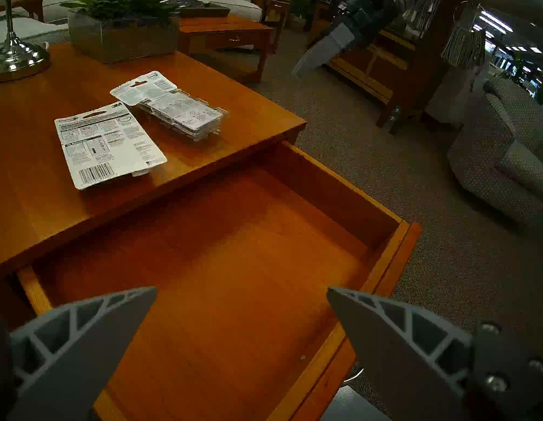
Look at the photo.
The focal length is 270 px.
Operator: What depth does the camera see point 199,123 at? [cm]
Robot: ~35.5 centimetres
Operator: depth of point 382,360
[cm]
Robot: ~7.6 centimetres
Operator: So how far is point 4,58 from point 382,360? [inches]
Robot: ~27.0 inches
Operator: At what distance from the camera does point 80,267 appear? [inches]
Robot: ~11.6 inches
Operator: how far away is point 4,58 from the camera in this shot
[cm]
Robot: ~35.1 centimetres
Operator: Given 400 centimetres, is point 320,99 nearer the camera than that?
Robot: Yes
